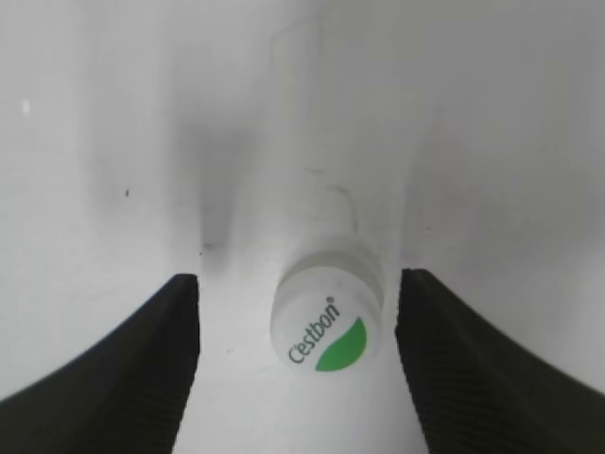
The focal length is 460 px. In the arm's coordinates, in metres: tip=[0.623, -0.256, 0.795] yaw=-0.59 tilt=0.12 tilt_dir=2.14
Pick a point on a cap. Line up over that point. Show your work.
Cap: at (326, 322)
Going straight down, the gripper lands at: (300, 307)
Error right in the picture ≈ 0.007 m
Error up in the picture ≈ -0.003 m
Picture right, in the arm's axes = (cos(yaw), sin(yaw)) = (cos(-0.59), sin(-0.59)) = (0.831, -0.556)
Picture up, in the arm's axes = (-sin(yaw), cos(yaw)) = (0.556, 0.831)
Move = error right × picture right + error up × picture up = 0.007 × (0.831, -0.556) + (-0.003) × (0.556, 0.831) = (0.004, -0.006) m
Target = tip + move = (0.623, -0.256) + (0.004, -0.006) = (0.627, -0.262) m
Distance to move = √(0.004² + (-0.006)²) = 0.007 m
Already lined up (within 0.02 m)? 0.007 < 0.02, so yes
